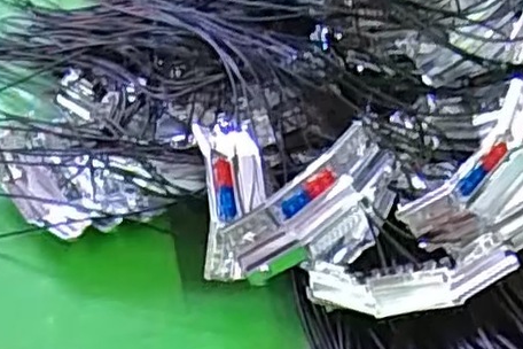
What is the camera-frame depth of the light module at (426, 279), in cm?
38.4
